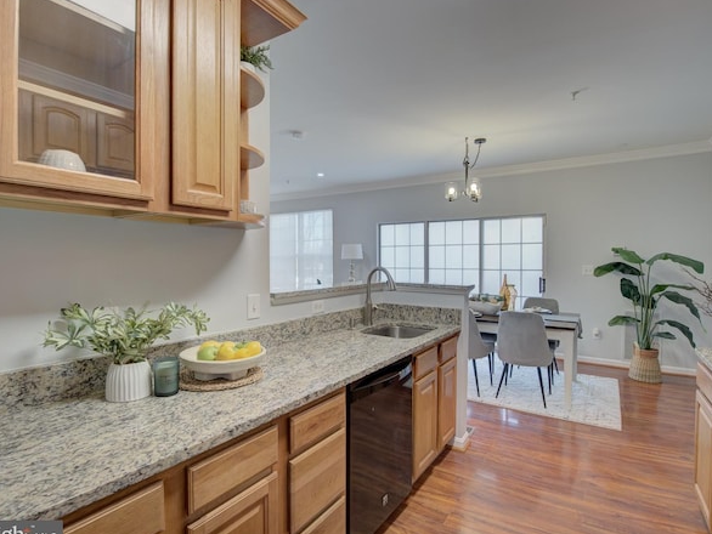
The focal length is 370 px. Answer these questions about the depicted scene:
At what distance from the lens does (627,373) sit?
14.4 feet

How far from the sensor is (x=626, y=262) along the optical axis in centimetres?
460

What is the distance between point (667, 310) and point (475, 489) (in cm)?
375

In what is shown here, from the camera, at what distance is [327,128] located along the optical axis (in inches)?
147

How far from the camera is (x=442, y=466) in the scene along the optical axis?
2504mm

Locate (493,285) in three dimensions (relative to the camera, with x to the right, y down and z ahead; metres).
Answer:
(2.04, 0.28, 5.52)

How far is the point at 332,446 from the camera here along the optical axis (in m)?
1.49

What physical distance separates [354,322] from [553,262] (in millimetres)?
3617

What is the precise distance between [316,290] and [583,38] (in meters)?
2.16

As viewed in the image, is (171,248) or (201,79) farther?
(171,248)

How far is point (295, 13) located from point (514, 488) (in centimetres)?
278

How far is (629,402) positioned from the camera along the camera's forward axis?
3.54 metres

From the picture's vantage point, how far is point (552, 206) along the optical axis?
16.4ft

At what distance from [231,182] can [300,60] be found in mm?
1458

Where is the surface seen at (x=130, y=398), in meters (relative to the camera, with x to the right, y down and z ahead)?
(-0.76, 0.44, 1.26)

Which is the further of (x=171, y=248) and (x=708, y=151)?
(x=708, y=151)

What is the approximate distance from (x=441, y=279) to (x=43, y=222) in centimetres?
536

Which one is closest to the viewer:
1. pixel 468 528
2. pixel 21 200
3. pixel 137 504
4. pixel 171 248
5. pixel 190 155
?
pixel 137 504

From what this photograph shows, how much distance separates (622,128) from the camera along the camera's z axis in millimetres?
3644

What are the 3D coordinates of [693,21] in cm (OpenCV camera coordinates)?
(180, -132, 196)

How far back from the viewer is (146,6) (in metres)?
1.15

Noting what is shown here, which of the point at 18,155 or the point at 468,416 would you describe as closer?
the point at 18,155

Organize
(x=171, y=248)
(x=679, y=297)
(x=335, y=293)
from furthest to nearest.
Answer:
(x=679, y=297), (x=335, y=293), (x=171, y=248)
